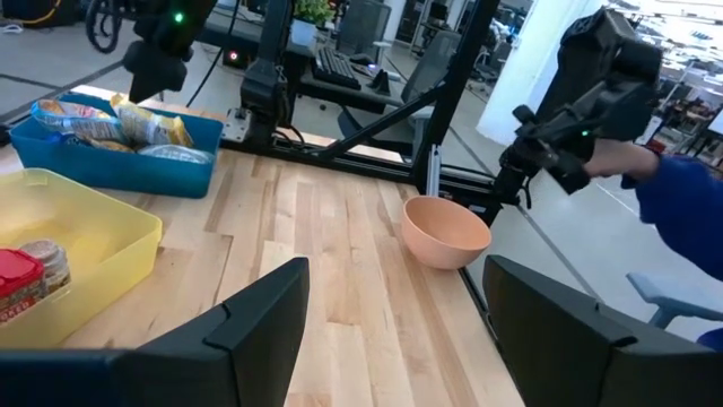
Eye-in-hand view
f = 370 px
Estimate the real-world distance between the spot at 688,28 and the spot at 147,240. about 535.2 cm
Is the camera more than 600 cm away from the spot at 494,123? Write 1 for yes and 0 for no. 0
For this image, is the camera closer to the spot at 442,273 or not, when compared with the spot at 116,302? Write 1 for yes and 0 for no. 0
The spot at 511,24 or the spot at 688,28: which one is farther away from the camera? the spot at 511,24
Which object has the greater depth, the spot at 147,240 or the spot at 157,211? the spot at 157,211
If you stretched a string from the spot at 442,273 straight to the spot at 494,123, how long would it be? about 389.8 cm
